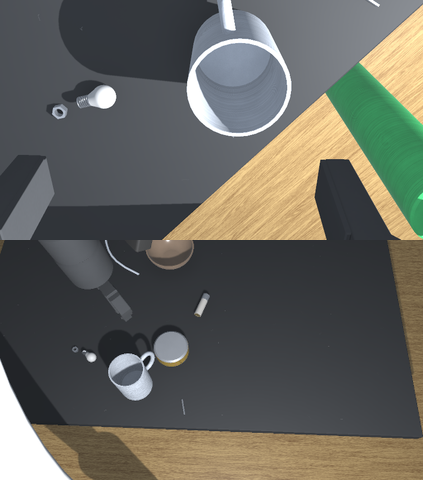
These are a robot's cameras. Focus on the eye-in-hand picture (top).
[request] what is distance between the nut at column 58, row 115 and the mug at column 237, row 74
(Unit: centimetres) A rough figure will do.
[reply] around 19 cm
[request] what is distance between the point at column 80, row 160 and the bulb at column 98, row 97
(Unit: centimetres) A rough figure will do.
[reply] around 9 cm
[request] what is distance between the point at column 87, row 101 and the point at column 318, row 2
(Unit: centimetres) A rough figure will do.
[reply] around 24 cm
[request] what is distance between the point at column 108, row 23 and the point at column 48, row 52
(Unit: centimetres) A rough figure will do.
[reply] around 7 cm
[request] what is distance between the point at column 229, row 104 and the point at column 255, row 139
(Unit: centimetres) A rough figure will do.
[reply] around 9 cm
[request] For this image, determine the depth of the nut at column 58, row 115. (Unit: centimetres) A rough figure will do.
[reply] around 44 cm
